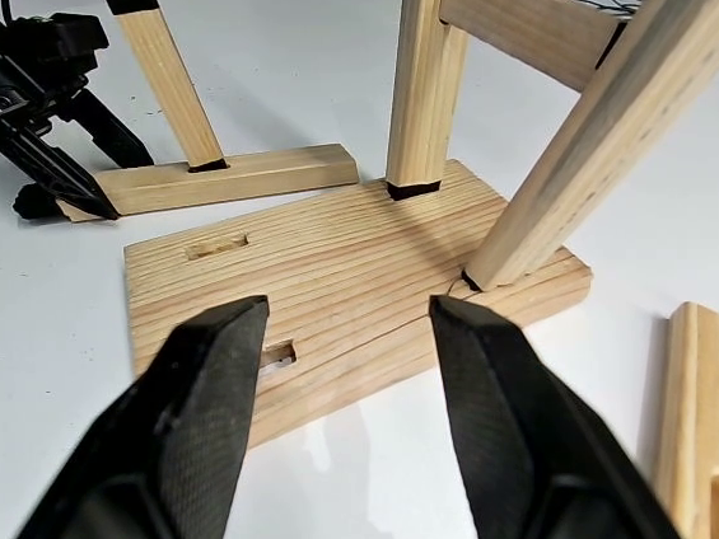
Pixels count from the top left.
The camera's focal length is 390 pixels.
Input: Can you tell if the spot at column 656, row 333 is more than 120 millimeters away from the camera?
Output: Yes.
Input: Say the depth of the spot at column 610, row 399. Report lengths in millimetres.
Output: 182 millimeters.
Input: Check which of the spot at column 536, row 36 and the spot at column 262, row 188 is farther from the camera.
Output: The spot at column 262, row 188.
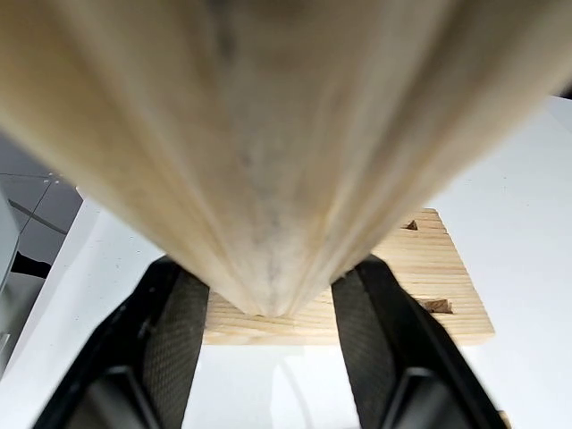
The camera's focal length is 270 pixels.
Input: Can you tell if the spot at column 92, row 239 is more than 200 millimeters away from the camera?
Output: Yes.
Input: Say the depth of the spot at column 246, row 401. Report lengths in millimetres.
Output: 189 millimeters.
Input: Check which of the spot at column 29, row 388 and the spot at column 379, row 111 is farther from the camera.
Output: The spot at column 29, row 388.
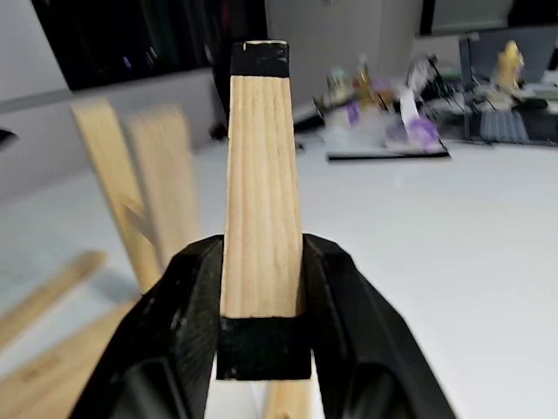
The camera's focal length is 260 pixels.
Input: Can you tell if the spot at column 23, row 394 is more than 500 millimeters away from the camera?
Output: No.
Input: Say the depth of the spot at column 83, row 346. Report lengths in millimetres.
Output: 282 millimeters.
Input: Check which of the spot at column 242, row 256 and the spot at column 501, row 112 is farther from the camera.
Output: The spot at column 501, row 112.
